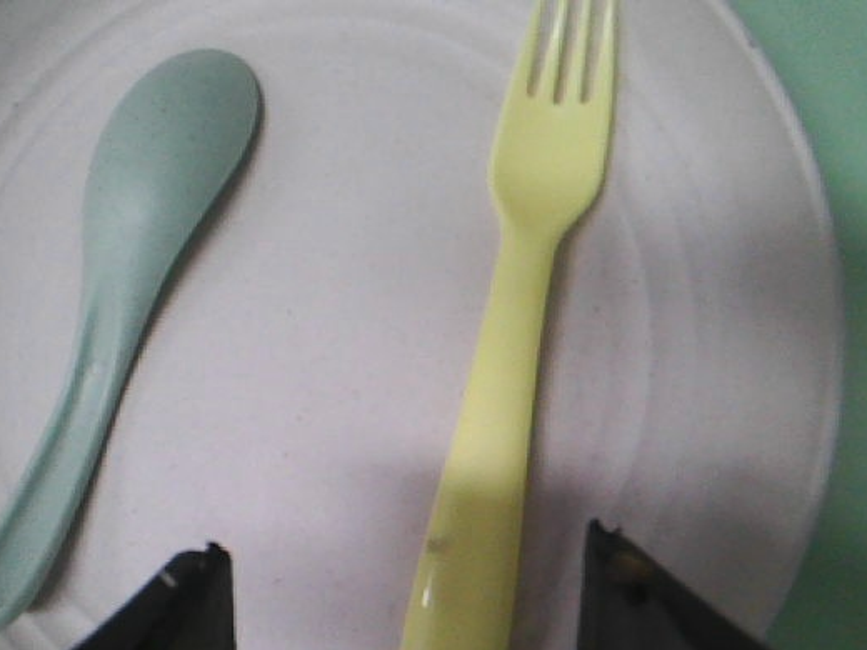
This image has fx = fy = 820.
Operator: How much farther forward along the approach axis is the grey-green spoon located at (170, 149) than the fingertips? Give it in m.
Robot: 0.098 m
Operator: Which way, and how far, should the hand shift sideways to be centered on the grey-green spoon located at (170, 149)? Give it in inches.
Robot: 2.1 in left
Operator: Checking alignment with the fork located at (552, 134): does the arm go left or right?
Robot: right
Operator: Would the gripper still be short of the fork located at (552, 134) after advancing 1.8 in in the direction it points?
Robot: yes
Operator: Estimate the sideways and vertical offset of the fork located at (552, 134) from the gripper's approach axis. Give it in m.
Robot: 0.034 m right, 0.058 m up
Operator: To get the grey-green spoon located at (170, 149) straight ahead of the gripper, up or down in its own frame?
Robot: up
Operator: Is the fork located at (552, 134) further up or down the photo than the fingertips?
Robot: up
